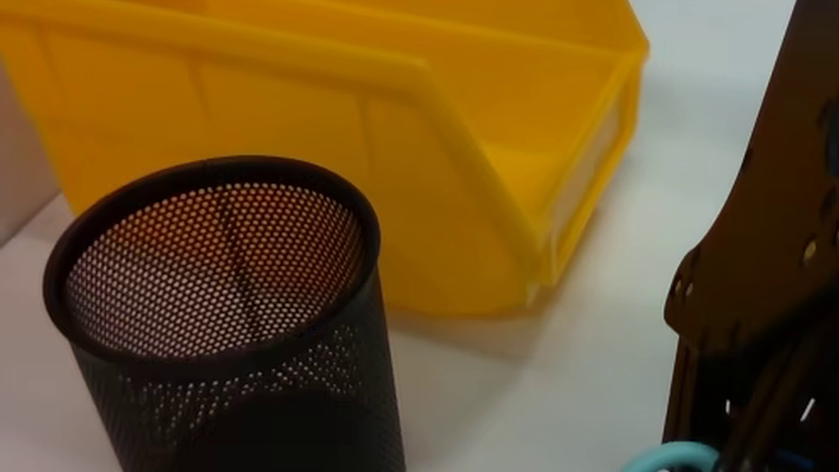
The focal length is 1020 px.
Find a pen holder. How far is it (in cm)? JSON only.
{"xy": [214, 297], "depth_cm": 30.8}
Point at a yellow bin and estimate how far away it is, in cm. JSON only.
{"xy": [425, 36], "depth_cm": 44.8}
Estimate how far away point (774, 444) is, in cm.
19.9
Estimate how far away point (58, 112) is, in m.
0.380
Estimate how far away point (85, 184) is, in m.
0.406
